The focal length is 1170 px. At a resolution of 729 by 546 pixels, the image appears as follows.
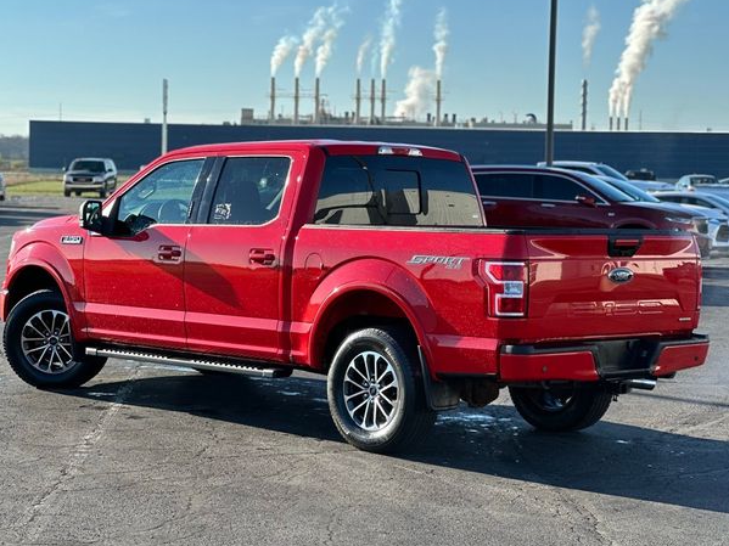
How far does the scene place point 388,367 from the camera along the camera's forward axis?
7.34 meters

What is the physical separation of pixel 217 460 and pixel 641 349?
272cm

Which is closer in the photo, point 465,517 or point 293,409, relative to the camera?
point 465,517

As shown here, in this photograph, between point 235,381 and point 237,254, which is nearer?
point 237,254

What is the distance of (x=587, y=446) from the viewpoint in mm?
7815

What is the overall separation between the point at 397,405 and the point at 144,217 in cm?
283

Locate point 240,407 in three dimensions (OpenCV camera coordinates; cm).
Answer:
(-95, 103, 891)

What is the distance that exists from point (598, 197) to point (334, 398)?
11845mm

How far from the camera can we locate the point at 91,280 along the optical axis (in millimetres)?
9115

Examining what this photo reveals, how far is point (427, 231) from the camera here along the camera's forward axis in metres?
7.04

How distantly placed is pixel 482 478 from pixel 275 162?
9.10 feet

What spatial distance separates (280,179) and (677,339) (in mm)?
2892

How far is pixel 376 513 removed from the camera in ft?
19.7

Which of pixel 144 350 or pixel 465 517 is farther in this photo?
pixel 144 350

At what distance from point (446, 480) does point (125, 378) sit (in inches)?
168

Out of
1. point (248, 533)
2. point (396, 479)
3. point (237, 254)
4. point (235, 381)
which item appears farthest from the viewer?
point (235, 381)

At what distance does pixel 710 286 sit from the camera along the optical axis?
1933 cm

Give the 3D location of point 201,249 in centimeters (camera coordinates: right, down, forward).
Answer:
(-116, -16, 831)

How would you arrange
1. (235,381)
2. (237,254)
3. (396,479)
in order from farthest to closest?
(235,381) > (237,254) > (396,479)

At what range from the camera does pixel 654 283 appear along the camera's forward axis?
287 inches

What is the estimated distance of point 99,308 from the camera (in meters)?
9.03

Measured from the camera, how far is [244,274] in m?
8.04

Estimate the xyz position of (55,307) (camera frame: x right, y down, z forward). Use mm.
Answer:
(-2518, 278, 9521)
